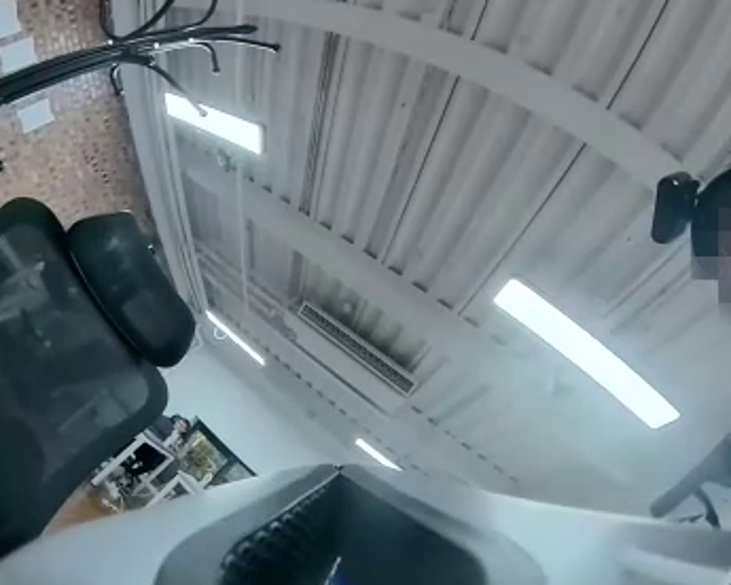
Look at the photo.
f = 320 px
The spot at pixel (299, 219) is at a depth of 2.72 m.
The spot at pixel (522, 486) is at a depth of 3.20 m.
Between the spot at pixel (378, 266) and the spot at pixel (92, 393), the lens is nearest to the spot at pixel (92, 393).
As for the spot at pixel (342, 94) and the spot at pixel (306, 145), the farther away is the spot at pixel (306, 145).
